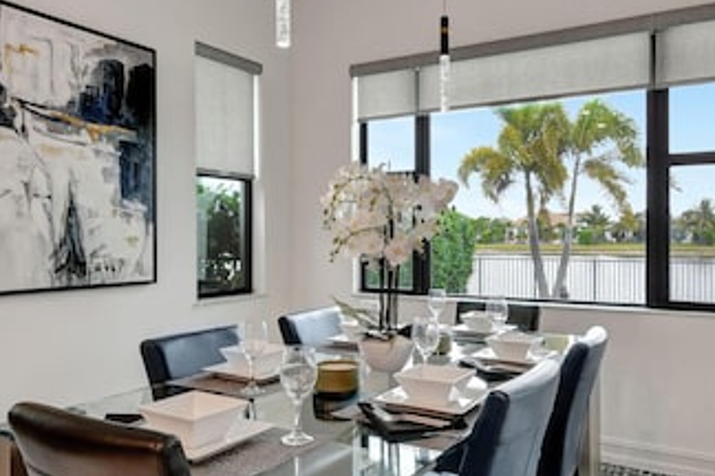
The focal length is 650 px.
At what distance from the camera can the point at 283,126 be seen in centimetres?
464

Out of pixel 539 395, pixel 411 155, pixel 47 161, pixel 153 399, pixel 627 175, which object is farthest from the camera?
pixel 411 155

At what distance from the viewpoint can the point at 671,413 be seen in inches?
135

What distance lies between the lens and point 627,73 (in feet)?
11.7

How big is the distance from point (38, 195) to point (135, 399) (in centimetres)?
146

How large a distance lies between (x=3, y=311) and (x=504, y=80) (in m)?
2.94

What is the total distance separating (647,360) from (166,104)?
9.79ft

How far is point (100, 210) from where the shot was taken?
3.26m

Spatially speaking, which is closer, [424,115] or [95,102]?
[95,102]

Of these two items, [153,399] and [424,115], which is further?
[424,115]

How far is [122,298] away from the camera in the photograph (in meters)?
3.44

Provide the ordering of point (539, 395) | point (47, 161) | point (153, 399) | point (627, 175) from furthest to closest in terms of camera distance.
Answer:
1. point (627, 175)
2. point (47, 161)
3. point (153, 399)
4. point (539, 395)

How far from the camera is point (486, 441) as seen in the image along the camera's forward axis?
4.90ft

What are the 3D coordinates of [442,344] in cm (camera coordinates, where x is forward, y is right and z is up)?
(271, 35, -44)

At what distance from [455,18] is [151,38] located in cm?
182

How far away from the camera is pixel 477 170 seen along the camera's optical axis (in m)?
4.17

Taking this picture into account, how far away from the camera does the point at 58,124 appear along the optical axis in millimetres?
3046

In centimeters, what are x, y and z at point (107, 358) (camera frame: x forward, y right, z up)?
(337, -129, -62)

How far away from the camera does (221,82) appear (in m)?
4.15

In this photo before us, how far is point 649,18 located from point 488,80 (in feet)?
3.06

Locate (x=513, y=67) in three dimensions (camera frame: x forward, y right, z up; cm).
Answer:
(389, 92, 102)

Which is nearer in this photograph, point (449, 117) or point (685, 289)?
point (685, 289)

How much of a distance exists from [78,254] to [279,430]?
1.92 meters
